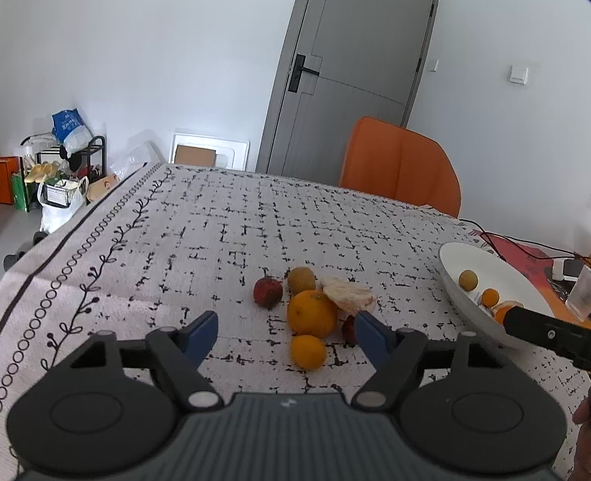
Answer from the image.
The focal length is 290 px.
pixel [143, 92] distance to camera	136 cm
farthest of pixel [275, 304] and pixel [389, 197]	pixel [389, 197]
nearer the camera, pixel [239, 60] or pixel [346, 106]	pixel [239, 60]
farthest of pixel [212, 14] and pixel [400, 160]	pixel [212, 14]
3D dist pixel [143, 92] to pixel [346, 106]	123 cm
distance from pixel [212, 14] to pixel [239, 60]	35 cm
real distance pixel [389, 197] to pixel [400, 160]	13 cm
